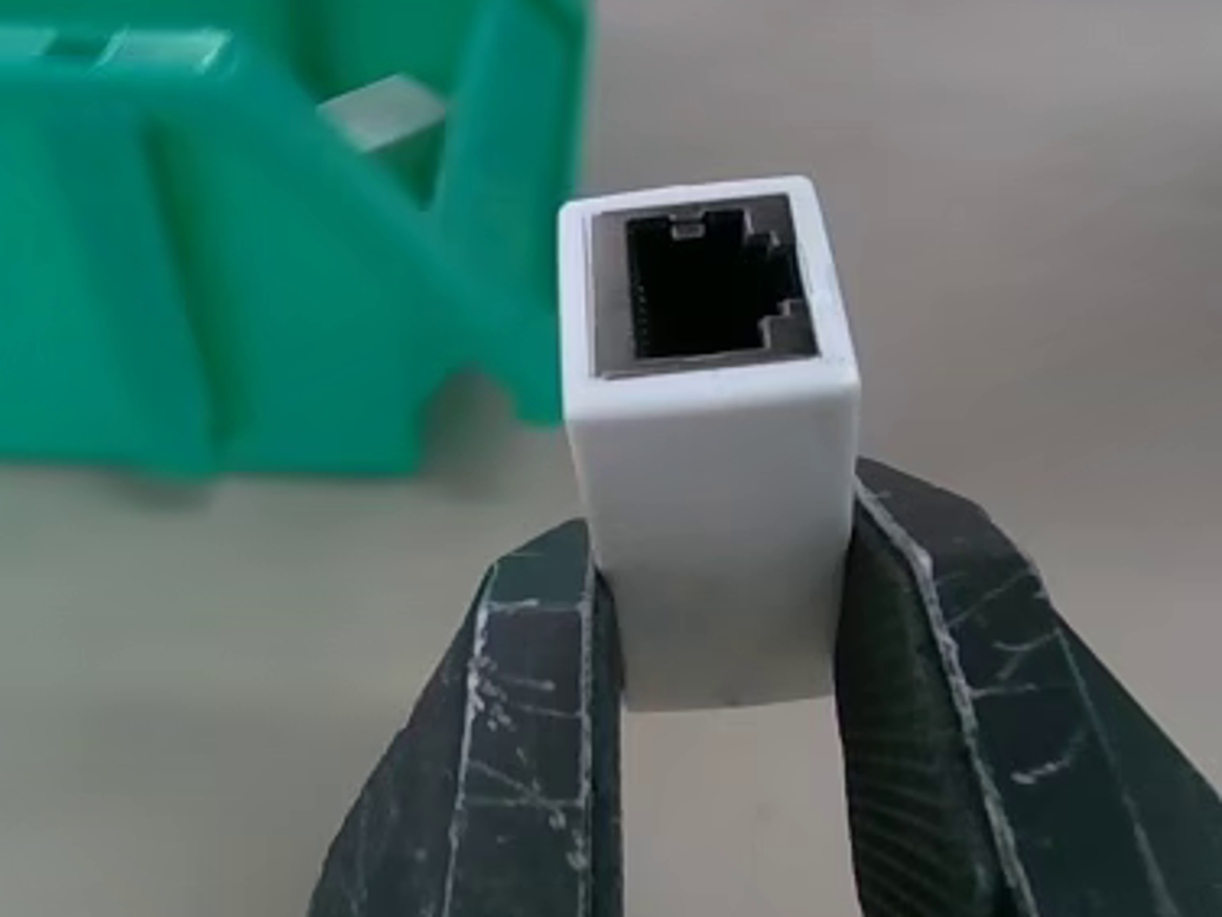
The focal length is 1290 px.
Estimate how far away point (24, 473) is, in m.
0.195
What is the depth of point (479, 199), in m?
0.191
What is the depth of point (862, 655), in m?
0.084
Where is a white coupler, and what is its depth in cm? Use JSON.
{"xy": [706, 424], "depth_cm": 7.5}
